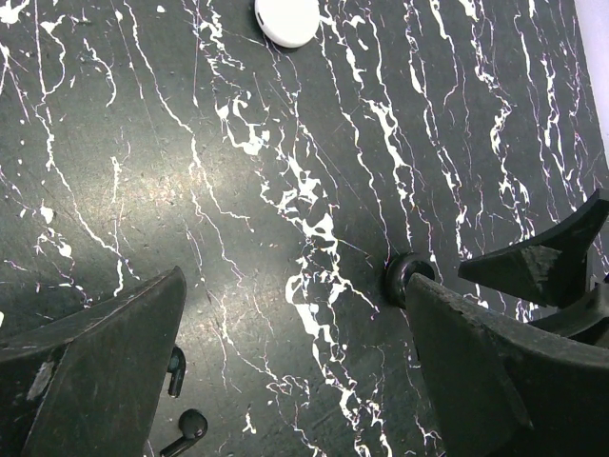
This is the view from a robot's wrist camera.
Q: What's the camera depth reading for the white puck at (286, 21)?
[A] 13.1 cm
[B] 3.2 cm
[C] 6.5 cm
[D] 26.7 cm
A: D
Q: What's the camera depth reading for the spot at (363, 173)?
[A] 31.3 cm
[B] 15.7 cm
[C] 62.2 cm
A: A
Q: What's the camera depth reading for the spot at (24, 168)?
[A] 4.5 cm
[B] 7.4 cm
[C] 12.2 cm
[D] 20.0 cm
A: D
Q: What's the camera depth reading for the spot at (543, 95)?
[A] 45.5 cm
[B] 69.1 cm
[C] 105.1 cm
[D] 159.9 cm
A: A
